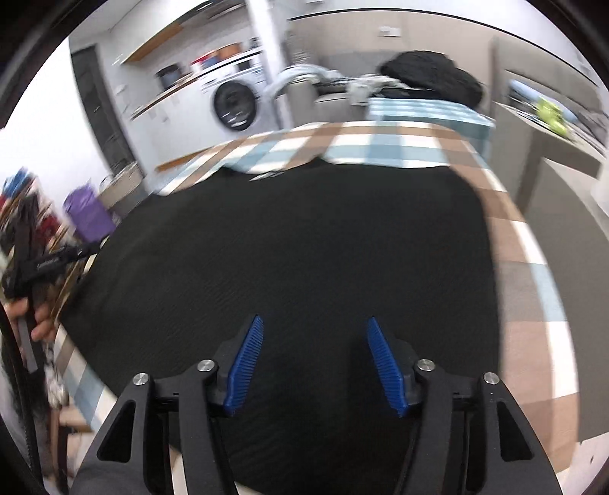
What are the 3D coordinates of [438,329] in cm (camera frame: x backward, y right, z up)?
(-13.3, 8.1, -4.2)

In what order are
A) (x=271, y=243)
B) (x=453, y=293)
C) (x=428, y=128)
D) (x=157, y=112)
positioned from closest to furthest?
(x=453, y=293)
(x=271, y=243)
(x=428, y=128)
(x=157, y=112)

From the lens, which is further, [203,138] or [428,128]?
[203,138]

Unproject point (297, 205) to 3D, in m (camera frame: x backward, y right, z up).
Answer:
(-0.255, -0.018, 0.066)

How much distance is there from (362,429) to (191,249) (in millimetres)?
250

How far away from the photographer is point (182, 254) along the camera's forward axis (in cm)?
24.8

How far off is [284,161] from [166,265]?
0.911 ft

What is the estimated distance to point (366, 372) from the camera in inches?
5.08

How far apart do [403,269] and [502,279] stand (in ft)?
0.33

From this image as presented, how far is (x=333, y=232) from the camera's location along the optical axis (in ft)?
0.70

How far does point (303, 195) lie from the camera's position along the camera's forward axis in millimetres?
267

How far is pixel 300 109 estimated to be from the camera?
1.67 meters

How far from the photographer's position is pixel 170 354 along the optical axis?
16.1 cm

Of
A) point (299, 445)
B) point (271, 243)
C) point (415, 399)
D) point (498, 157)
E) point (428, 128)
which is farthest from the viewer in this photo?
point (498, 157)

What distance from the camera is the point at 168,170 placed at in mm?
2730

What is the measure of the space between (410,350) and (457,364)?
62 millimetres

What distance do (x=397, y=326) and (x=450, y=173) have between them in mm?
231

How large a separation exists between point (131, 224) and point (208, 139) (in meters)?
2.58

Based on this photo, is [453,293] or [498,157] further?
[498,157]

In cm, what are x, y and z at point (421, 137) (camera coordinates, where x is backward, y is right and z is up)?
(-40.3, 22.6, 26.6)

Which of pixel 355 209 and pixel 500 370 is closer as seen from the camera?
pixel 500 370

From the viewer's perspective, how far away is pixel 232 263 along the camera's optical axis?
216mm

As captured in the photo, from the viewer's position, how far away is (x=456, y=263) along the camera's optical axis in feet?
0.53
